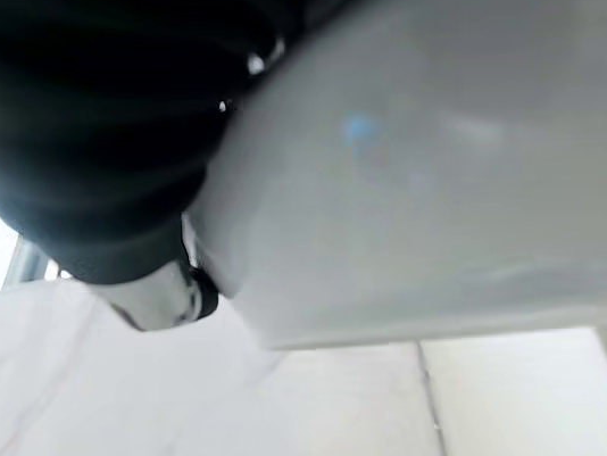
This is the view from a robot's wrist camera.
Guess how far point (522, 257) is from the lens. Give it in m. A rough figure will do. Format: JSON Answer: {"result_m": 0.07}
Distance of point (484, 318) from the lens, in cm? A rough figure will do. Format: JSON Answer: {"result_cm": 7}
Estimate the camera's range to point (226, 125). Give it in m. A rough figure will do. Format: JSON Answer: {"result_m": 0.08}
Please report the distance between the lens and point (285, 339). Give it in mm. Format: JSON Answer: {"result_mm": 103}
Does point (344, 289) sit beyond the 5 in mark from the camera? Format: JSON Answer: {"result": false}
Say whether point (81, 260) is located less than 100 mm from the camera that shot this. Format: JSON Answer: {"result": true}
